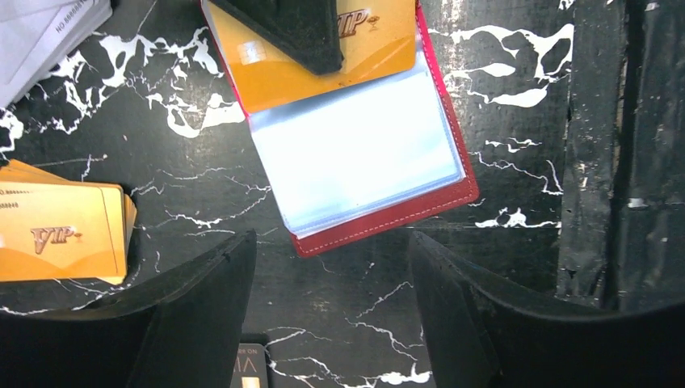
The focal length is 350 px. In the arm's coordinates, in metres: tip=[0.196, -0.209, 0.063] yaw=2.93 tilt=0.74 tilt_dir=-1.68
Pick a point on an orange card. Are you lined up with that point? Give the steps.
Orange card: pixel (323, 87)
Going straight down, the gripper lands at: (338, 220)
Error right in the picture ≈ -0.006 m
Error up in the picture ≈ 0.066 m
Picture right, in the arm's axes = (cos(yaw), sin(yaw)) = (cos(2.93), sin(2.93)) = (-0.978, 0.210)
Picture up, in the arm's axes = (-sin(yaw), cos(yaw)) = (-0.210, -0.978)
Move = error right × picture right + error up × picture up = -0.006 × (-0.978, 0.210) + 0.066 × (-0.210, -0.978) = (-0.008, -0.066) m
Target = tip + move = (0.196, -0.209) + (-0.008, -0.066) = (0.188, -0.275) m
Distance to move = √((-0.008)² + (-0.066)²) = 0.066 m
Lined up (within 0.02 m)? 0.066 ≥ 0.02, so no
